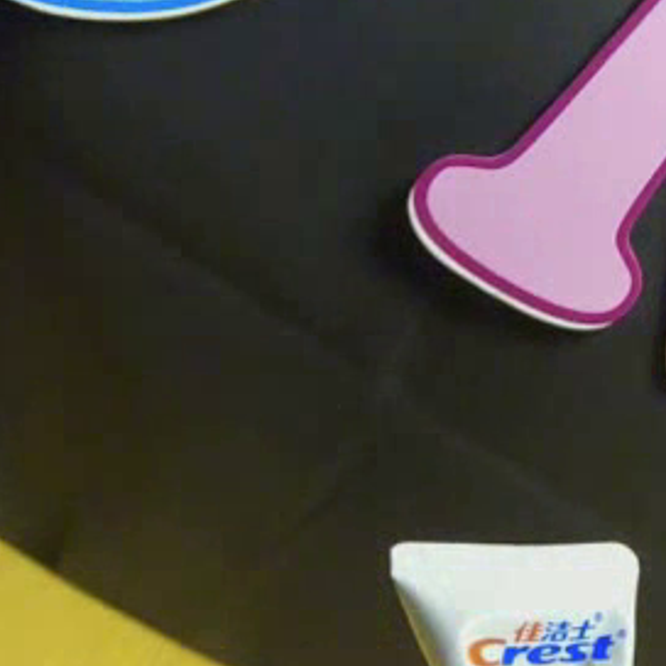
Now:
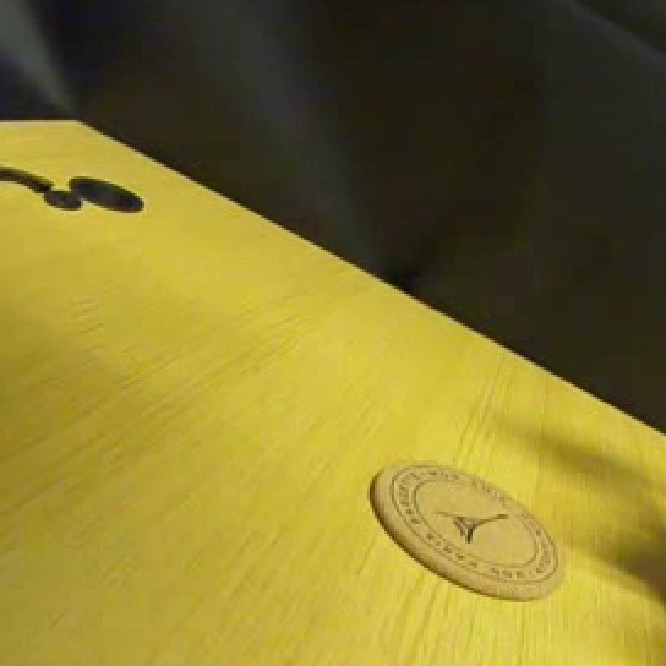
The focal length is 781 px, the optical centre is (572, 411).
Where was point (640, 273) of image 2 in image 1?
[275, 575]
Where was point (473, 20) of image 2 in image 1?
[52, 256]
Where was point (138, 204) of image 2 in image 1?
out of view
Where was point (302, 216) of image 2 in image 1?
out of view
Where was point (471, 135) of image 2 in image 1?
[62, 403]
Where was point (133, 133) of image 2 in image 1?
out of view
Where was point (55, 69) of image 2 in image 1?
out of view
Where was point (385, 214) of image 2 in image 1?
out of view
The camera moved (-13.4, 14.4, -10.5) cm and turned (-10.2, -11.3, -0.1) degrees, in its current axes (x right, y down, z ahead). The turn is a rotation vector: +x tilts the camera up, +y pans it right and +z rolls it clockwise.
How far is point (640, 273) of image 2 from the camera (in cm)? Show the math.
In image 1: (275, 575)
Lens distortion: too large to triangulate
Depth ≈ 56.2 cm
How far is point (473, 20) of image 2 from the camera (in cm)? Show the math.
In image 1: (52, 256)
Lens distortion: too large to triangulate
Depth ≈ 46.2 cm
